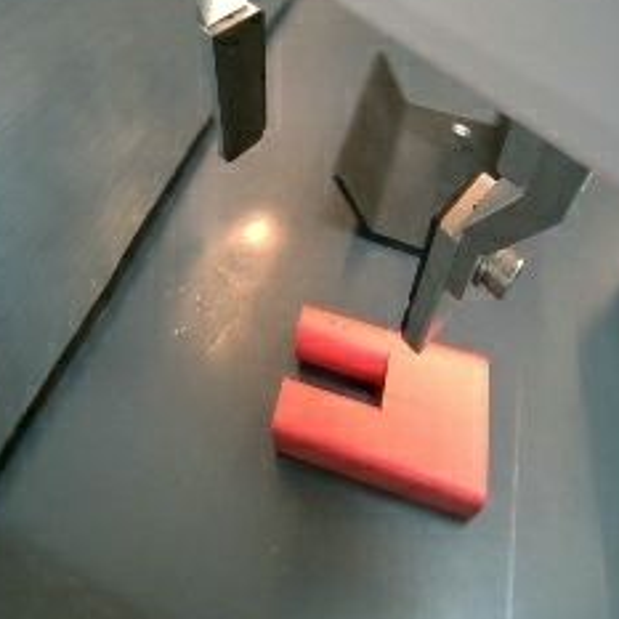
Input: Quick one: depth of point <75, 248>? Use centimeters. Digits only.
Output: 24.6
Input: distance point <139, 386> and point <75, 248>
Use centimeters. Digits only.
Output: 7.7
Input: Depth to point <139, 386>, please. Use centimeters. Digits only.
Output: 23.5
Input: Can you estimate how far point <516, 460> is from point <381, 104>? Use centimeters. Digits only.
Output: 20.6
Input: depth of point <381, 104>
Use centimeters. Digits only.
Output: 31.4
Input: distance from camera to point <14, 474>? Use centimeters. Digits only.
Output: 21.1
Input: Could you estimate how far point <516, 460> is from the camera? Use centimeters. Digits only.
Output: 21.8
Input: How much distance separates the camera from point <213, 577>? Use centimeters. Digits only.
Output: 19.1
